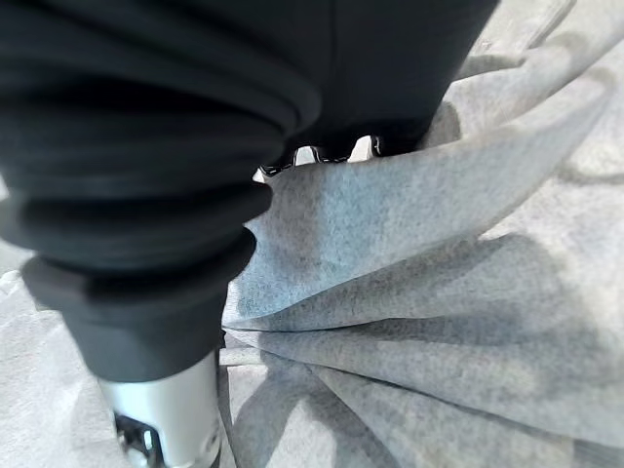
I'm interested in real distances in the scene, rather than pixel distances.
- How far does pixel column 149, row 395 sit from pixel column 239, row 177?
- 0.048m
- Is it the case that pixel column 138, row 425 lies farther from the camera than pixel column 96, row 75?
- yes
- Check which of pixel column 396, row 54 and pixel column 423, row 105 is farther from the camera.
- pixel column 423, row 105
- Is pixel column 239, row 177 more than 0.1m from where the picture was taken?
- no
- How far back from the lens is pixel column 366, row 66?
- 0.066m
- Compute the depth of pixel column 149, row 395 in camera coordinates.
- 0.064m
